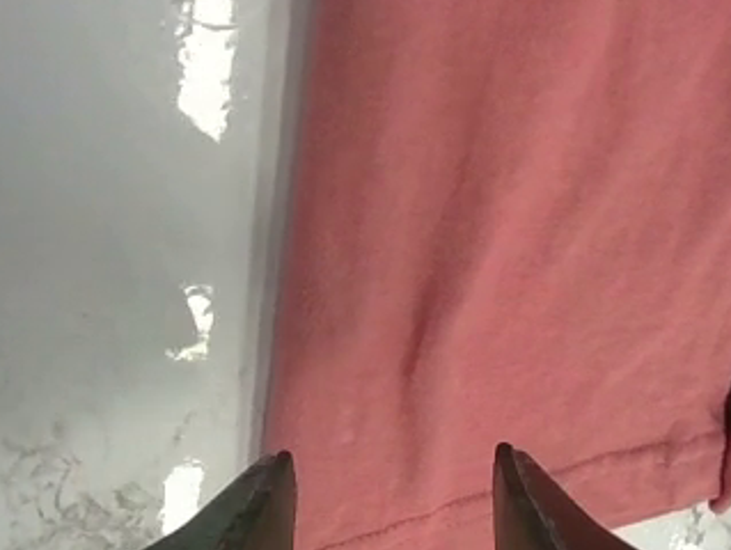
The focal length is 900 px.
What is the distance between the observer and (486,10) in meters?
0.160

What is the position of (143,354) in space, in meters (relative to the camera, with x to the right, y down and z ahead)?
(-0.039, 0.014, 0.159)

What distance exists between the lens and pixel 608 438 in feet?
0.755

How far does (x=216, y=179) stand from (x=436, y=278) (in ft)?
0.169

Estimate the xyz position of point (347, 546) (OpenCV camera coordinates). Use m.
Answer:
(-0.004, 0.063, 0.203)

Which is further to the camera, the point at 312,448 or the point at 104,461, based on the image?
the point at 312,448

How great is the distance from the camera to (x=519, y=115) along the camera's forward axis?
0.565 ft

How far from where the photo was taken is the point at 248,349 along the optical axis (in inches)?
6.62

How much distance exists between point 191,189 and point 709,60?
11.0 cm

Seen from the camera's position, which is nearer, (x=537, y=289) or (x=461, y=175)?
(x=461, y=175)

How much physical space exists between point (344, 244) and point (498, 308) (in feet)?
0.139

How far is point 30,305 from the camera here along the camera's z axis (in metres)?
0.146

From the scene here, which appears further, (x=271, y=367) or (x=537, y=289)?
(x=537, y=289)

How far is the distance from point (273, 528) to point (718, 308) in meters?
0.150

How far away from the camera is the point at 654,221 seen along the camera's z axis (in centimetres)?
20.2

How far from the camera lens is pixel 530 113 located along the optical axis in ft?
0.567

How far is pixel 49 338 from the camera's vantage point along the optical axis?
0.150 meters

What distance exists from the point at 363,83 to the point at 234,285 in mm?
41

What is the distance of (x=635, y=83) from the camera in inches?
7.13

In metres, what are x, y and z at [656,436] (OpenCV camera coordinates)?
(0.079, 0.044, 0.239)

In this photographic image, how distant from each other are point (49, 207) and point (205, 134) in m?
0.027
